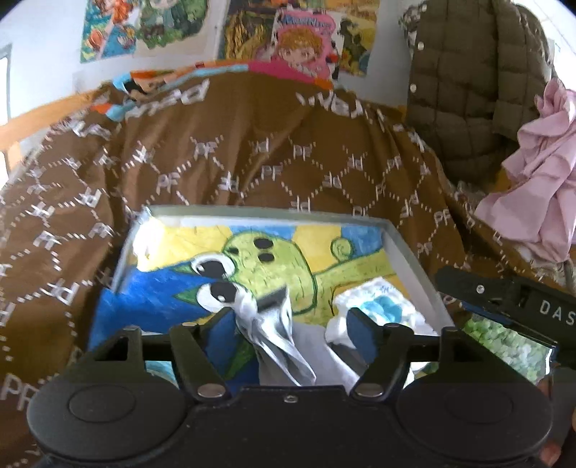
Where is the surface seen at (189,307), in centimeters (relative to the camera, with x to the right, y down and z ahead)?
(-10.7, 6.2, 26.4)

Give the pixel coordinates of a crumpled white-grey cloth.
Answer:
[274, 324]

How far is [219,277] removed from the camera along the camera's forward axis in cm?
30.2

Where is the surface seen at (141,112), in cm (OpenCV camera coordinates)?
(-29.8, -26.8, 42.4)

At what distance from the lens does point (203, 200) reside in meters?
0.362

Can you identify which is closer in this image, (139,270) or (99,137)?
(139,270)

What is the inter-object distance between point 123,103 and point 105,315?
64.4 cm

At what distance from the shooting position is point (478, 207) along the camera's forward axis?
0.470 metres

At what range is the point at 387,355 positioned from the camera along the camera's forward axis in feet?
0.254

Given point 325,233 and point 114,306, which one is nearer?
point 114,306

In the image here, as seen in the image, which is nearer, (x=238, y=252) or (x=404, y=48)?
(x=238, y=252)

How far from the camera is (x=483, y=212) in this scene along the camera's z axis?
451 mm

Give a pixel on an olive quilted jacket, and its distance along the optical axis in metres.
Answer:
(464,90), 0.510 metres

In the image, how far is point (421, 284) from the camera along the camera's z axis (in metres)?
0.325

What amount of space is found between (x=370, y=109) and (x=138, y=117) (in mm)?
499

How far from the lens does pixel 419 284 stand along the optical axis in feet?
1.069

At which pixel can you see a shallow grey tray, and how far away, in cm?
(407,252), 35.9 cm

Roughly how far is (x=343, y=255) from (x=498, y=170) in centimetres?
50.4

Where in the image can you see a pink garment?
[540,173]

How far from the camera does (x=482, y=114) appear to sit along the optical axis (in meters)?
0.505

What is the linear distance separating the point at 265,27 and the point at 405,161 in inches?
27.10
